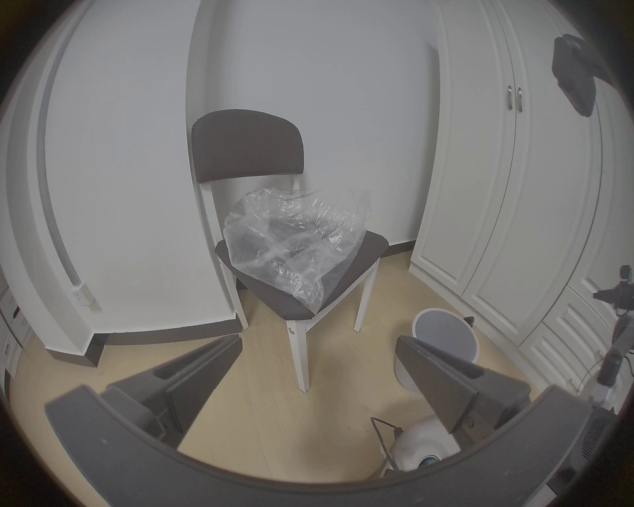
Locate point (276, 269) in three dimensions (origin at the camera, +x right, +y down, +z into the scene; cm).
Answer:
(-5.8, 2.4, 24.6)

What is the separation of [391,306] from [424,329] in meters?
0.302

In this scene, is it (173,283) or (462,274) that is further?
(462,274)

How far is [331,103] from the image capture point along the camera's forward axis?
0.607m

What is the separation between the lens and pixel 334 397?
0.459 metres

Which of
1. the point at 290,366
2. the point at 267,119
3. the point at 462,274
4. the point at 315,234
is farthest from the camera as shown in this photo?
the point at 462,274

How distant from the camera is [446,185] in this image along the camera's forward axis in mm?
700

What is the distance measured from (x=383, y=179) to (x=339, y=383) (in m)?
1.021

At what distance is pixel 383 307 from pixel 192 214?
892 mm

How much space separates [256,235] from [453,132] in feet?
3.251

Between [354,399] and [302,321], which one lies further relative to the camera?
[354,399]

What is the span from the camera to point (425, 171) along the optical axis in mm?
975

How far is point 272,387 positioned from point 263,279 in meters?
0.482

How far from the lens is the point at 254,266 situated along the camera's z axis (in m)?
0.264

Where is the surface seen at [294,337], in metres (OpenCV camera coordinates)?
(-0.042, 0.159, 0.301)

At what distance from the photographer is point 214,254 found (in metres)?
0.504

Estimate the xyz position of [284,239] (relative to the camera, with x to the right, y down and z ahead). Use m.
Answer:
(-0.066, -0.029, 0.348)

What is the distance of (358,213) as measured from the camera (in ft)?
1.249

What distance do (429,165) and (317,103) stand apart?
858mm

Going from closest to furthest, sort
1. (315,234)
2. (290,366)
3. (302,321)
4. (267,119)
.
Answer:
(302,321)
(315,234)
(267,119)
(290,366)

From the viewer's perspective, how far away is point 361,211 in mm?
387

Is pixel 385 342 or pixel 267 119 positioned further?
pixel 385 342

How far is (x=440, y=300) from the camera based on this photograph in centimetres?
83.3
